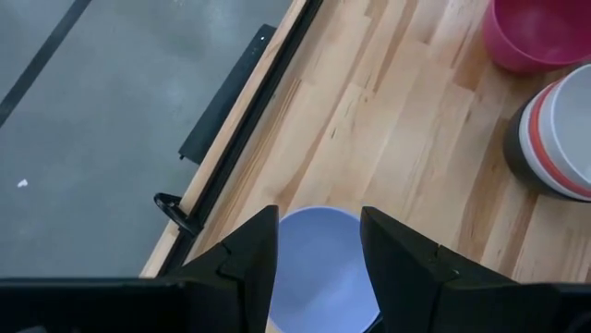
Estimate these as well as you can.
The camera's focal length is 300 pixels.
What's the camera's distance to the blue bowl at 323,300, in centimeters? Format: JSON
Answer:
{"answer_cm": 37.9}
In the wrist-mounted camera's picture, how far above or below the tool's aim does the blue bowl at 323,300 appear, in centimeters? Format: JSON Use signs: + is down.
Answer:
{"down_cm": 23.0}
